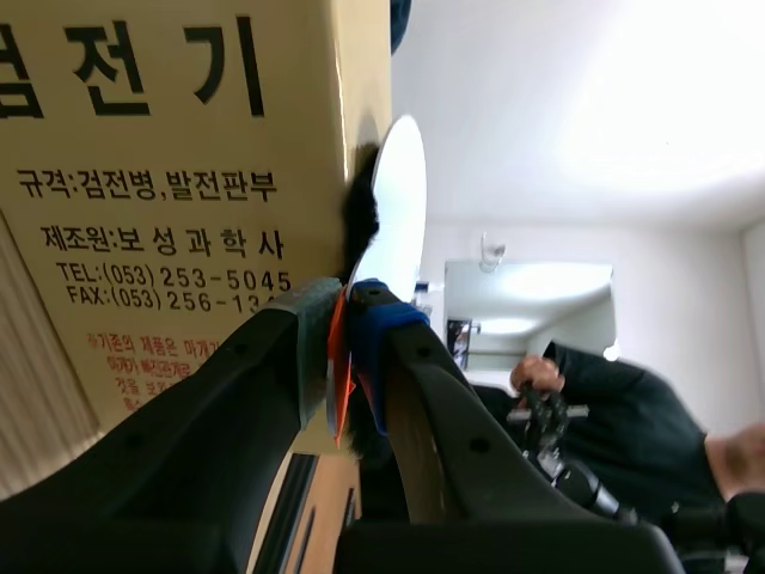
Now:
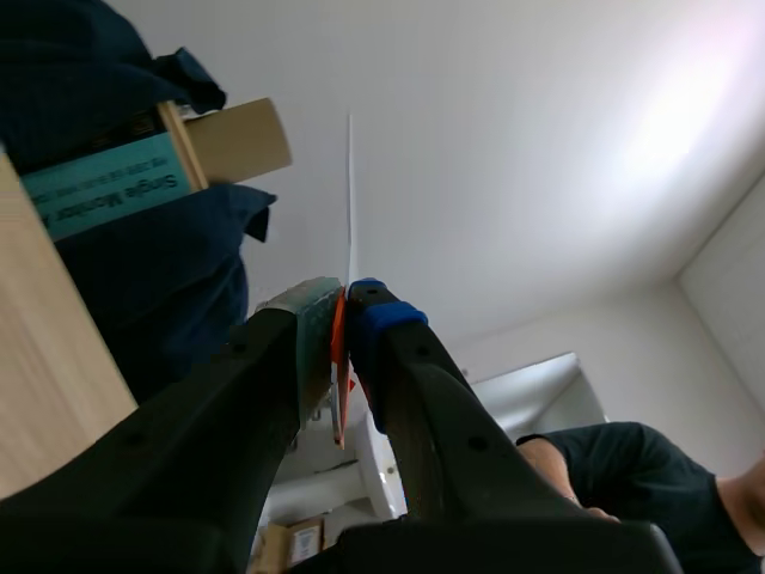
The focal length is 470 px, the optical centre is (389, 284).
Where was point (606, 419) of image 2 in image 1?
[615, 344]
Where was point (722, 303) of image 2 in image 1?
out of view
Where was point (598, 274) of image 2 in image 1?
[672, 204]
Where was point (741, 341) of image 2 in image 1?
out of view
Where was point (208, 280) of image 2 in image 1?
out of view
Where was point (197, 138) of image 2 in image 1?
out of view
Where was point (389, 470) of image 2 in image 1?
hidden
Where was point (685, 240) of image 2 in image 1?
out of view
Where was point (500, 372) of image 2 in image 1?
[535, 268]
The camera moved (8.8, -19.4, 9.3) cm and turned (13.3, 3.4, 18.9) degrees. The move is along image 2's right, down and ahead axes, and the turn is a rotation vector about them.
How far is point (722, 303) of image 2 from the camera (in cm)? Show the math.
In image 1: out of view, so can't triangulate
Depth by eye ≈ 215.9 cm
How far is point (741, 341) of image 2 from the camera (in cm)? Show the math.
In image 1: out of view, so can't triangulate
Depth by eye ≈ 212.7 cm
